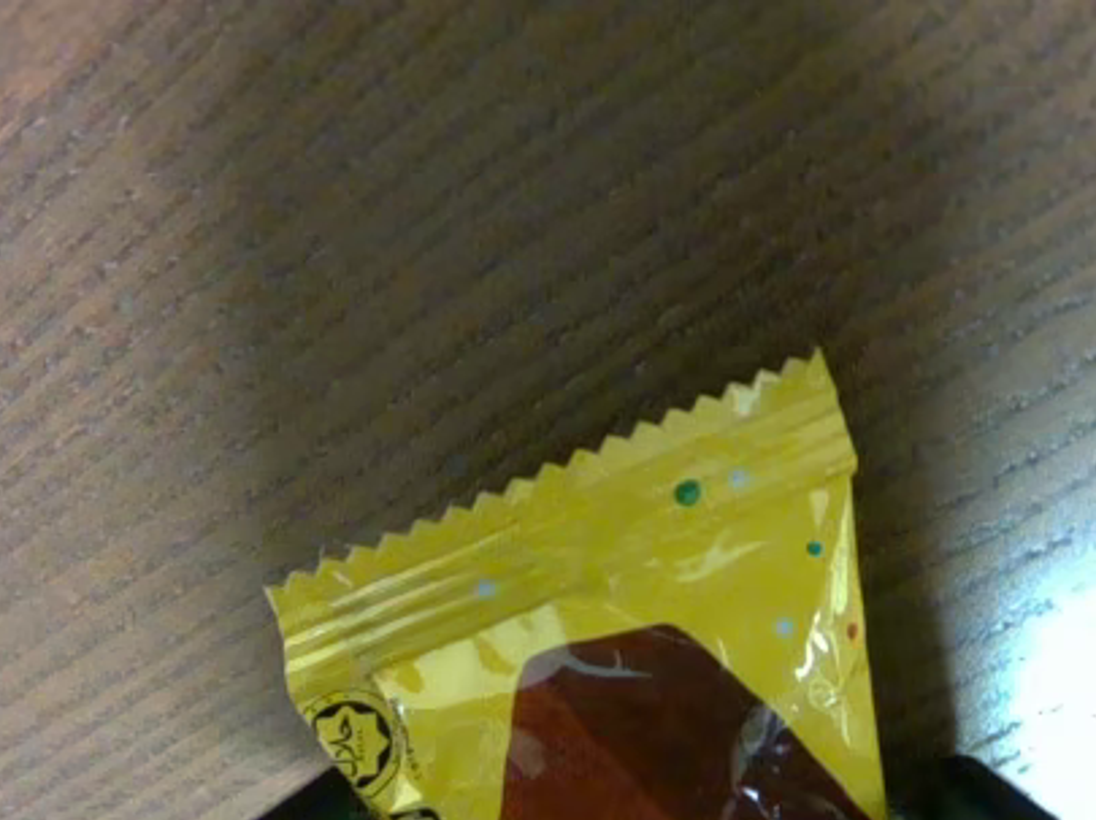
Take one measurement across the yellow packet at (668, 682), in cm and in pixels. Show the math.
Real size ≈ 4.9 cm
Opposite edges: (309, 719), (866, 663)
Size in pixels = sqrt((866 - 309)^2 + (719 - 663)^2) = 560 px
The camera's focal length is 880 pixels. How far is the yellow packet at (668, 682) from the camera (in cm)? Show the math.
Distance from the camera = focal length * real size / size in pixels = 880 * 4.9 / 560 = 7.7 cm
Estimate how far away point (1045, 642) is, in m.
0.091
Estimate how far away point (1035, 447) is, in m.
0.086
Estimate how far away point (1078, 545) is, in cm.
8.8
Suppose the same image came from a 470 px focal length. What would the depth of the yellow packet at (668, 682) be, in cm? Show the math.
Distance from the camera = focal length * real size / size in pixels = 470 * 4.9 / 560 = 4.1 cm
